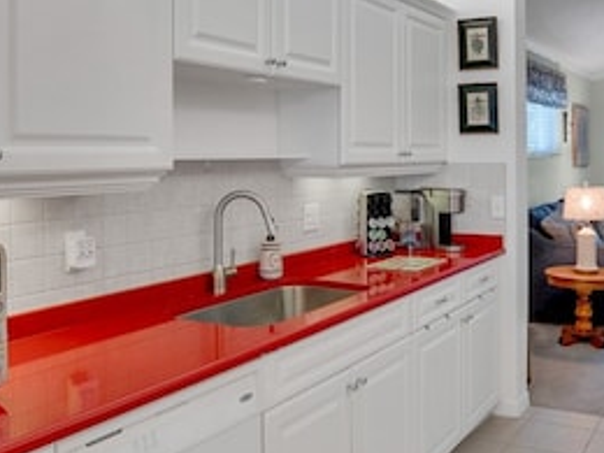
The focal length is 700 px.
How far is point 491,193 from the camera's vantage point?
362 centimetres

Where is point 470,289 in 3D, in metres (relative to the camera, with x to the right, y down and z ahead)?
(0.80, 0.29, 3.28)

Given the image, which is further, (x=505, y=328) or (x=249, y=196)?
(x=505, y=328)

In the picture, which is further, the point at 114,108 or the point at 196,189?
the point at 196,189

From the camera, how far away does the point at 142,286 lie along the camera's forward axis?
2.44 metres

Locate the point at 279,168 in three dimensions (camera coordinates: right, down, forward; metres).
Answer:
(-0.08, -0.25, 2.99)

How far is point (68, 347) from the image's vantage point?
1997mm

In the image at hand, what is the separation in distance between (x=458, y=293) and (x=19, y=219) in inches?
73.8

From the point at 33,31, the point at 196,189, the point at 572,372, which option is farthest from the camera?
the point at 572,372

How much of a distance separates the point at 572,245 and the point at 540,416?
6.80 feet

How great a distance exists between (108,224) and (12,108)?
0.74m

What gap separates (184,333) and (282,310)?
787 mm

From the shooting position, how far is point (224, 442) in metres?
1.89

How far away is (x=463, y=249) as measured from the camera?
361 cm

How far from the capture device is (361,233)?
351cm

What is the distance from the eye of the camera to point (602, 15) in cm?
534

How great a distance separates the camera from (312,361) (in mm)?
2196

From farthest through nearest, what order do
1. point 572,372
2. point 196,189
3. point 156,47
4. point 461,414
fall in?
point 572,372
point 461,414
point 196,189
point 156,47

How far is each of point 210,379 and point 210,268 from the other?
917mm

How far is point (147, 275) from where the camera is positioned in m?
2.46

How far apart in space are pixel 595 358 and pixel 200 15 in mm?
3686

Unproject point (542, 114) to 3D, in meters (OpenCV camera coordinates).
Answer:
(2.36, -1.10, 6.57)

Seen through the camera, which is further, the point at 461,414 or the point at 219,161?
the point at 461,414
